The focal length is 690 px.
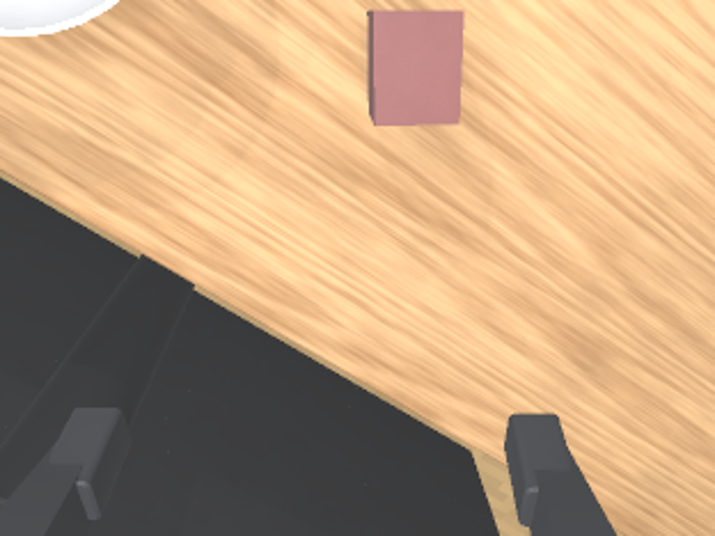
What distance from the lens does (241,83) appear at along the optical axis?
1.368ft

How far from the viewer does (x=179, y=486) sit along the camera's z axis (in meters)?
0.82

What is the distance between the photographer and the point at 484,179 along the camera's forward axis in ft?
1.45

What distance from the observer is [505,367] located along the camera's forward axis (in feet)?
1.60

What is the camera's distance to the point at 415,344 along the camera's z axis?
0.48 m
